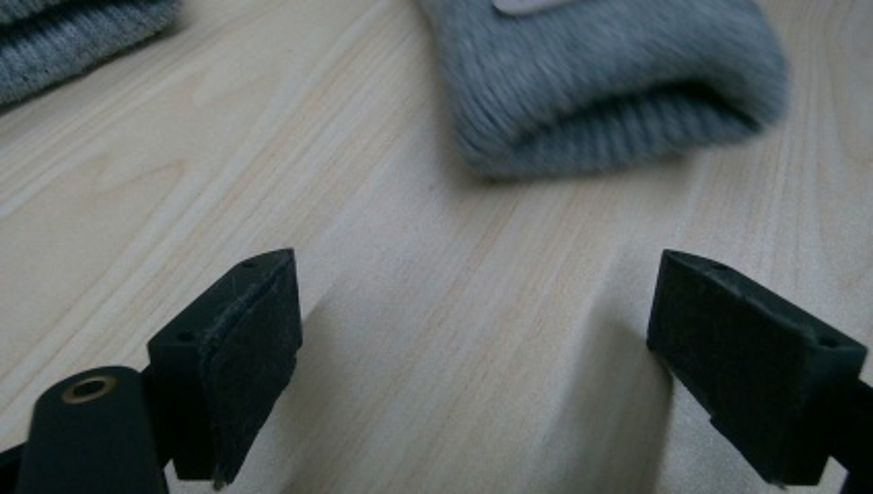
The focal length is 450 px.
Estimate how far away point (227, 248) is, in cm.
11.6
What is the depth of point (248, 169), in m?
0.13
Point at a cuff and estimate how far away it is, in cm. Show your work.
Pixel: (606, 93)
Opposite edges: (445, 89), (787, 89)
Span in pixels = 787 − 445 = 342 px
True span ≈ 7.7 cm
Depth = focal length × true span / span in pixels = 450 × 7.7 / 342 = 10.1 cm
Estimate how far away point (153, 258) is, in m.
0.12
